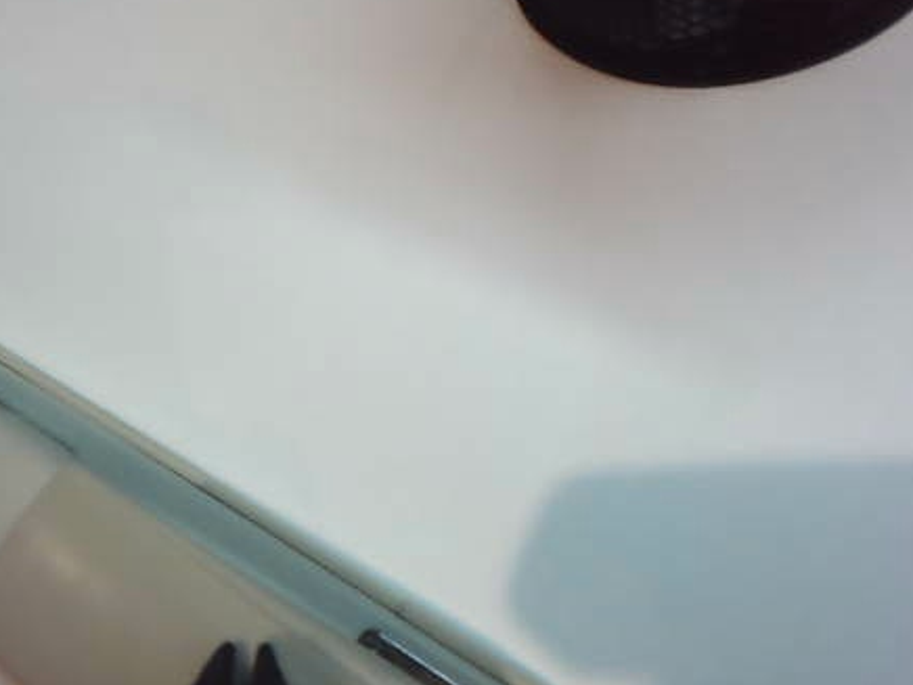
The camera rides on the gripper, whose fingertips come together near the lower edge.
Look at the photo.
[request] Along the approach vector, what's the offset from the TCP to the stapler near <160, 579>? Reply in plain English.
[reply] The fingertips would draw even with the stapler near <160, 579> after a forward move of 2.0 centimeters.
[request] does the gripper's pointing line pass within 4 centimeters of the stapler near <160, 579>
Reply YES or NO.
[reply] YES
